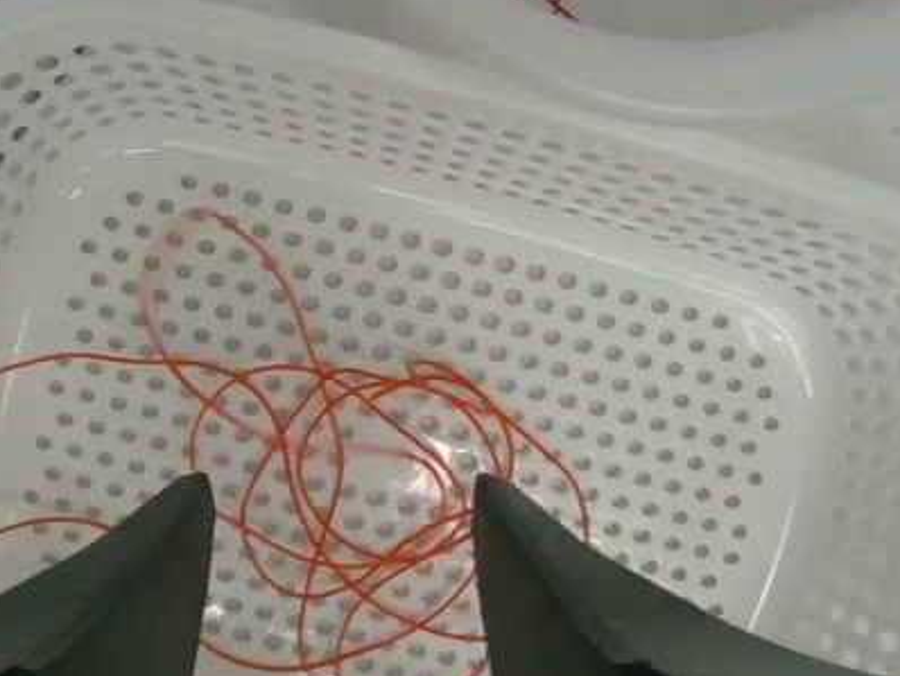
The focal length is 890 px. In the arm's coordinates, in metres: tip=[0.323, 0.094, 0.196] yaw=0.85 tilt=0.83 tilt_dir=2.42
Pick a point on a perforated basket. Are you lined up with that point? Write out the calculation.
Perforated basket: at (799, 380)
Where the gripper would land if it went straight down: (329, 416)
Gap right in the image ≈ 0.177 m
Gap up in the image ≈ 0.014 m
Image right, in the arm's axes = (cos(yaw), sin(yaw)) = (cos(0.85), sin(0.85)) = (0.660, 0.751)
Image up, in the arm's axes = (-sin(yaw), cos(yaw)) = (-0.751, 0.660)
Move = gap right * image right + gap up * image up = 0.177 * (0.660, 0.751) + 0.014 * (-0.751, 0.660) = (0.106, 0.142) m
Goal = tip + move = (0.323, 0.094) + (0.106, 0.142) = (0.429, 0.236) m
Distance to move = sqrt(0.106^2 + 0.142^2) = 0.177 m
Lined up (within 0.02 m)? 0.177 >= 0.02, so no
